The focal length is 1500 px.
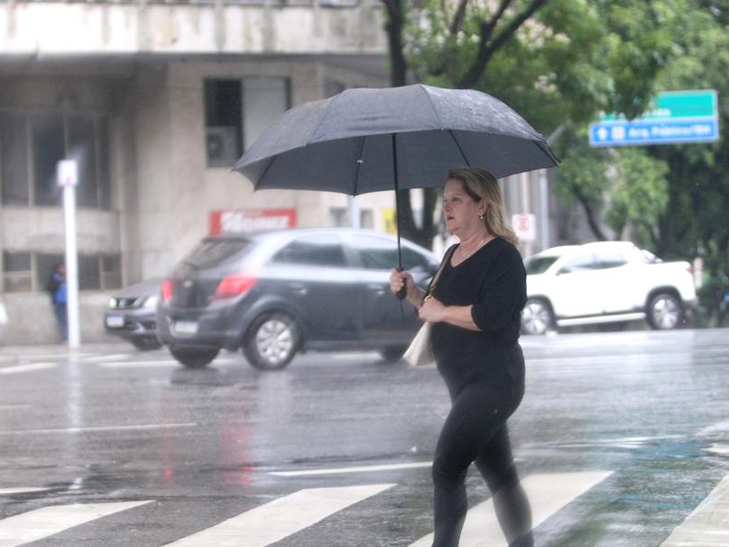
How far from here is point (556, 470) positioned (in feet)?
28.2

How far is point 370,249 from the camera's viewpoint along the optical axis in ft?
57.5

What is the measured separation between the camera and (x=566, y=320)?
26.8 meters

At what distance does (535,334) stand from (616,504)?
19.5 metres

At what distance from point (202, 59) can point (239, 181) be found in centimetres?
296

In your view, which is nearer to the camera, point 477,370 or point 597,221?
point 477,370

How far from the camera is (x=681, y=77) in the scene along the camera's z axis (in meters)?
38.8

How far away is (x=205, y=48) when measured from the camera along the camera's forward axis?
1128 inches

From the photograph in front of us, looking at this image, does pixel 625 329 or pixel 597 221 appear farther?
pixel 597 221

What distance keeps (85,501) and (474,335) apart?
3.21 meters

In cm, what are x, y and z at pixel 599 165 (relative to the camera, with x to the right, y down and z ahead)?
(607, -280, 3901)

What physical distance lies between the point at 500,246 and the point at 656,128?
30.9 m

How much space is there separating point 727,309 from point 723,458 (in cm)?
3577

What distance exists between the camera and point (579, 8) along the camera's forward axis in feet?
76.7

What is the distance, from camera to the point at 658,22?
3364 cm

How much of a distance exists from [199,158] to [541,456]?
22.2 metres

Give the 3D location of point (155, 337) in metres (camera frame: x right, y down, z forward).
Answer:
(-3.35, 1.03, 24.04)

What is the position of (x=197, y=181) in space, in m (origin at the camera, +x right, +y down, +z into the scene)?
(-3.41, -1.87, 30.68)

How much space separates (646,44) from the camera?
23.6 m

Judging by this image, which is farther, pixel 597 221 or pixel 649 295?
pixel 597 221

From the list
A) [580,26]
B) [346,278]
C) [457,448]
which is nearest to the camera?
[457,448]

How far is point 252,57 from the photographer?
29.5 m

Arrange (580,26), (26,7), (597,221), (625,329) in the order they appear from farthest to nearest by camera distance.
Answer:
(597,221)
(625,329)
(26,7)
(580,26)
